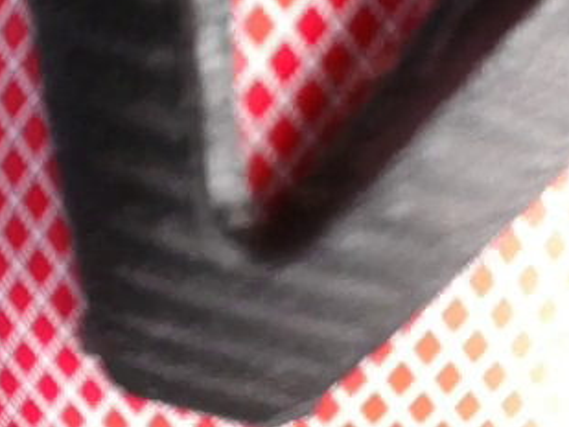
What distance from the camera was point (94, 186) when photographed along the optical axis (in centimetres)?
3.6

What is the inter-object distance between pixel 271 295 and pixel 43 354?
0.071 feet

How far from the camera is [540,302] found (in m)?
0.05

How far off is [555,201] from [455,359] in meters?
0.01

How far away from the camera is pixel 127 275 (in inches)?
1.54

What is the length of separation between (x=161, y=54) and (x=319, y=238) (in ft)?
0.05

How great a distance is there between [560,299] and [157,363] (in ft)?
0.10

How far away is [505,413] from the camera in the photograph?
48 millimetres

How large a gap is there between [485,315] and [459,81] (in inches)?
0.80

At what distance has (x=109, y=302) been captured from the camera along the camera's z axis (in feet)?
0.13

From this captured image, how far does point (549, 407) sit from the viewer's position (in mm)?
48

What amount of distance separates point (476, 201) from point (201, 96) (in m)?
0.02

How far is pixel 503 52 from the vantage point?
0.03m

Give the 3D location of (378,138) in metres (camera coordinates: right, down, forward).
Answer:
(0.006, -0.004, 0.038)

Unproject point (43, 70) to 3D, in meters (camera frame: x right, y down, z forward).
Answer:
(-0.014, -0.008, 0.033)

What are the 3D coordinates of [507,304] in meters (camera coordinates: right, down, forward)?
(0.017, 0.007, 0.046)

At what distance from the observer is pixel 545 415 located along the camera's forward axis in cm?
4.8

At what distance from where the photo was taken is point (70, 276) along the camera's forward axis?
4.7 centimetres
